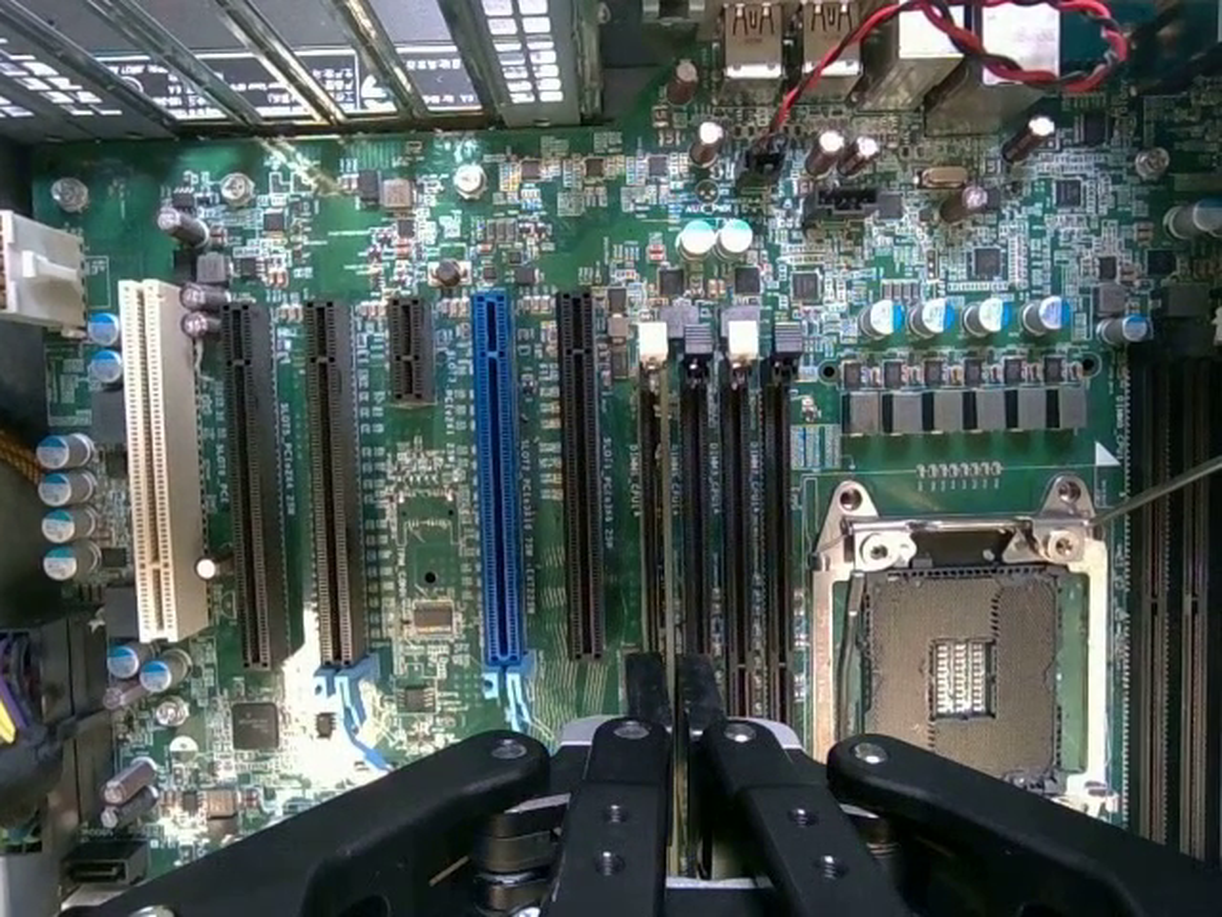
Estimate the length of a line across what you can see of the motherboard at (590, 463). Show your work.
Physical size ≈ 27.3 cm
Edge pixels: (48, 493), (1129, 435)
Apparent size = √((1129 − 48)² + (493 − 435)²) = 1083 px
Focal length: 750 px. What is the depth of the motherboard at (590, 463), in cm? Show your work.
Distance = focal length × physical size / apparent size = 750 × 27.3 / 1083 = 18.9 cm
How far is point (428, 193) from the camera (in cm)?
18.9
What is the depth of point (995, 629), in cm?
19.2
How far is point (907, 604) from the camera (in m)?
0.192
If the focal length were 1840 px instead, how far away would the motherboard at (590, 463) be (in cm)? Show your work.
Distance = focal length × physical size / apparent size = 1840 × 27.3 / 1083 = 46.4 cm
